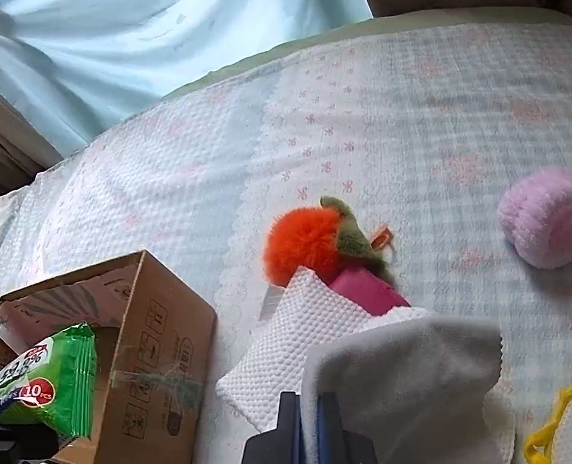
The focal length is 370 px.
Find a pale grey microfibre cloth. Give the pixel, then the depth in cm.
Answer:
(399, 380), 13.3 cm

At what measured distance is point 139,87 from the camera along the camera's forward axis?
1090 millimetres

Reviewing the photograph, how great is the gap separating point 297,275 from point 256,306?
0.284ft

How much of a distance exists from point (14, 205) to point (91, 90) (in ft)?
1.52

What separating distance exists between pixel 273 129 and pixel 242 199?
0.12 meters

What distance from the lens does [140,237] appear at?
478 mm

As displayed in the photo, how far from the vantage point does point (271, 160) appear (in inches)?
17.23

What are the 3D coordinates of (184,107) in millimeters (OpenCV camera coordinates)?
(-193, -248, 674)

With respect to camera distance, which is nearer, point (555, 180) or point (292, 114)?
point (555, 180)

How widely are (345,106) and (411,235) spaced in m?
0.23

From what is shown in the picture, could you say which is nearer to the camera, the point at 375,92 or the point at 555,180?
the point at 555,180

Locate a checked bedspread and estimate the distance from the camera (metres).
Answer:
(424, 109), 0.380 metres

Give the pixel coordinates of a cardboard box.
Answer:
[159, 357]

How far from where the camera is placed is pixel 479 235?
0.26 m

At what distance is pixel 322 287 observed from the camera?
9.37 inches

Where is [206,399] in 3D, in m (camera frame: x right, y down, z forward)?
(-0.069, 0.137, 0.284)

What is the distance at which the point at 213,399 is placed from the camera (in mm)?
281

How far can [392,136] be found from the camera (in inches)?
14.73

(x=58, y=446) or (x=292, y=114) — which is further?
(x=292, y=114)

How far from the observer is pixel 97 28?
2.979 ft
